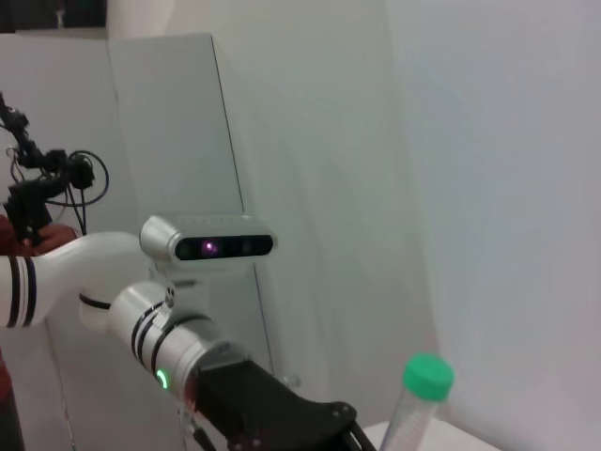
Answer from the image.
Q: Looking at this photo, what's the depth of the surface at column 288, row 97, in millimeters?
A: about 1308 mm
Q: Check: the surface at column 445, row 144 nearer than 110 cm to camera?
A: yes
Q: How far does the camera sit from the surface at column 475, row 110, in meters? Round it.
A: about 0.73 m
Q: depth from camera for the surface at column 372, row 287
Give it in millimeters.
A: about 1108 mm
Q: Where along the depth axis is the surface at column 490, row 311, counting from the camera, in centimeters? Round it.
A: about 79 cm
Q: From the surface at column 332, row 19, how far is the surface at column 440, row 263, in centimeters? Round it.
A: about 52 cm
